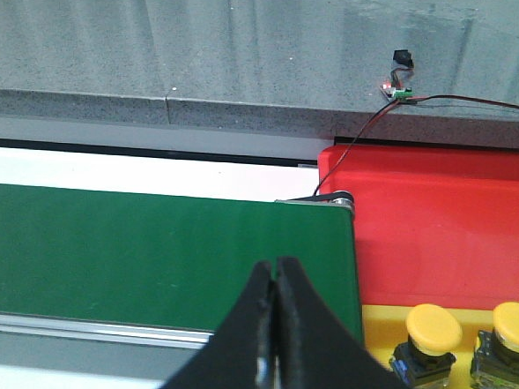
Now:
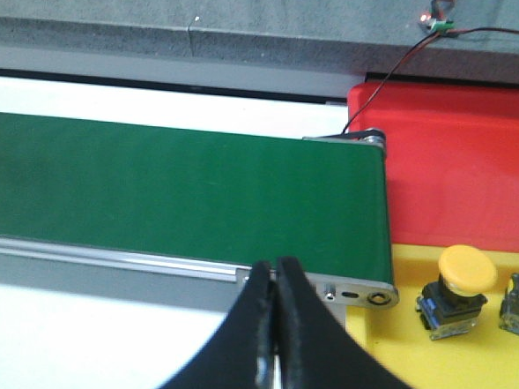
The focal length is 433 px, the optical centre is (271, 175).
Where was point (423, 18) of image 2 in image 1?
[384, 87]
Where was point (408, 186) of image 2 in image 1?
[378, 245]
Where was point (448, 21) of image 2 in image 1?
[406, 90]
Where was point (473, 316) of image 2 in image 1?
[444, 376]
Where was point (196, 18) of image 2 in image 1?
[174, 88]
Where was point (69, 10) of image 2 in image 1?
[49, 81]
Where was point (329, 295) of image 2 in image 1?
hidden
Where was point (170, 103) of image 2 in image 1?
[147, 168]
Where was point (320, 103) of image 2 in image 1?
[292, 166]
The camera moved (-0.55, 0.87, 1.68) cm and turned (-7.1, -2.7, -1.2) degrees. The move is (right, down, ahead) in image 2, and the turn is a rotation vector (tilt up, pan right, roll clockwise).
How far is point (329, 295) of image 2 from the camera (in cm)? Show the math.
In image 1: hidden, so can't triangulate
Depth by eye ≈ 30.5 cm
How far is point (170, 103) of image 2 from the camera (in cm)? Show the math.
In image 1: (147, 168)
Lens distortion: small
Without the rotation = (147, 168) rotated by (7.1, 2.7, 1.2) degrees = (168, 112)
Parallax in y = 112 - 103 = 9 px, too small to triangulate
Depth by eye ≈ 57.6 cm
